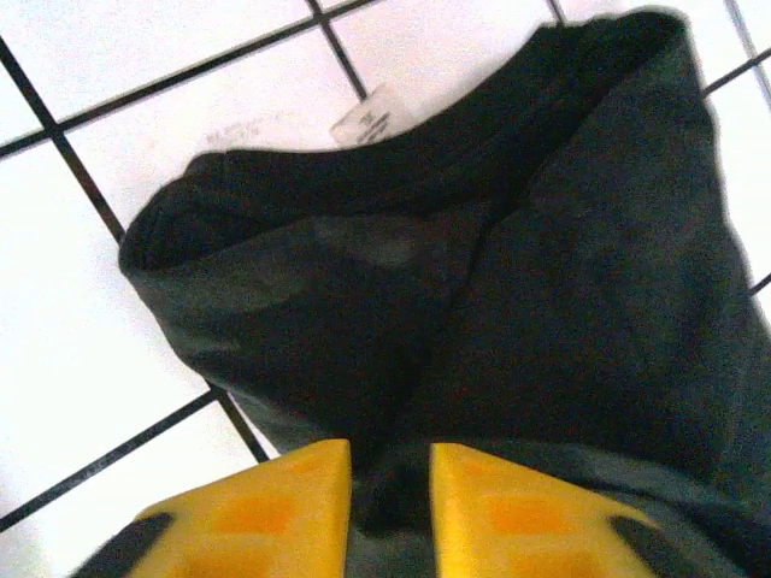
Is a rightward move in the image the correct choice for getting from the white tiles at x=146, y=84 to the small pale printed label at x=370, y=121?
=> Yes.
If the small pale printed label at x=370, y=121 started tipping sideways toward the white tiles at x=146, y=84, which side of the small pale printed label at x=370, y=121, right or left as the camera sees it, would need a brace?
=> Left.
